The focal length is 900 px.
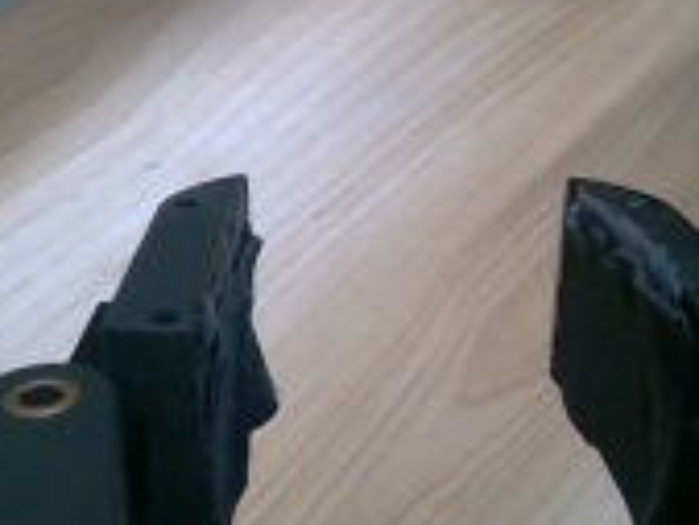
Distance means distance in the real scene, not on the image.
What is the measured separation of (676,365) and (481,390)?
0.150m

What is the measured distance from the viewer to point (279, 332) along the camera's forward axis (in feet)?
0.703

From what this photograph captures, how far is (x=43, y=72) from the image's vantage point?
22.0cm

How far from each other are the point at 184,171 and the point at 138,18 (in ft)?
0.151

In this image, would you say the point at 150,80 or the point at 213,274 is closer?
the point at 213,274

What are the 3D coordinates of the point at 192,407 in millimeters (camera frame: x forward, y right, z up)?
(76, -13, -12)

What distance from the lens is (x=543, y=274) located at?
0.803 ft

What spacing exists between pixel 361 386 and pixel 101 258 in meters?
0.068

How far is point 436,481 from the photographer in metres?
0.213

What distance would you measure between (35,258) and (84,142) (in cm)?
3.3

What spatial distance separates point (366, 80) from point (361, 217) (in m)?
0.042

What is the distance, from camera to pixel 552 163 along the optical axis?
0.854ft

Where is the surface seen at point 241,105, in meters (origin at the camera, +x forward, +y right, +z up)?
(0.234, -0.028, 0.041)

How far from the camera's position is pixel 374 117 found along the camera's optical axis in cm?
24.6

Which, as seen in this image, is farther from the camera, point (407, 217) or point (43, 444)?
point (407, 217)

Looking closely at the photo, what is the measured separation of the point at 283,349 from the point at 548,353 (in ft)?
0.232

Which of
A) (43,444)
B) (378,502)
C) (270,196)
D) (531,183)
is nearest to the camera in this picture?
(43,444)

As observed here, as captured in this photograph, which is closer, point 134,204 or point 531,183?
point 134,204

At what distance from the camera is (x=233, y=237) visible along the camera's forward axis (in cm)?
9.6

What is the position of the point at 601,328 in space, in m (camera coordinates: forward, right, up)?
(0.095, 0.026, -0.007)

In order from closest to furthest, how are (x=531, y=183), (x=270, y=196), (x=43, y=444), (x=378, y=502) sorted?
1. (x=43, y=444)
2. (x=378, y=502)
3. (x=270, y=196)
4. (x=531, y=183)

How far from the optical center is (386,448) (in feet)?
0.697

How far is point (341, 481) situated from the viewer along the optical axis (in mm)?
206
